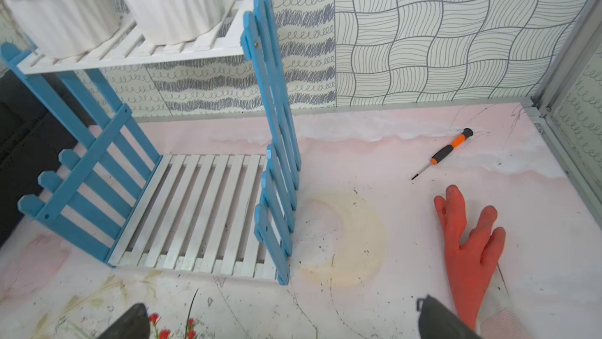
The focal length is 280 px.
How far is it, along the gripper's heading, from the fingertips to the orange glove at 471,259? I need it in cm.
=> Approximately 19.1 cm
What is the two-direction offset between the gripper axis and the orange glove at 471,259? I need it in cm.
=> Right by 23.2 cm, down by 16.5 cm
